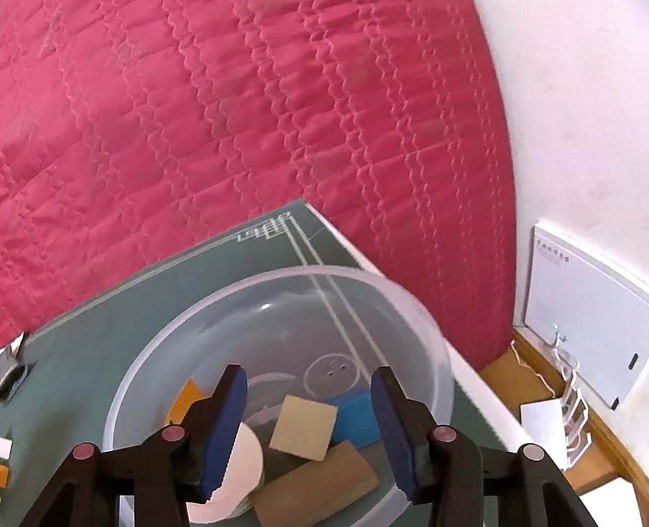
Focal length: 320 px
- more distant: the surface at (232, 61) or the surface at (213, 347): the surface at (232, 61)
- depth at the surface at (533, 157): 56.7 cm
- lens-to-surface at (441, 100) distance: 51.2 cm
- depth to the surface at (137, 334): 31.0 cm
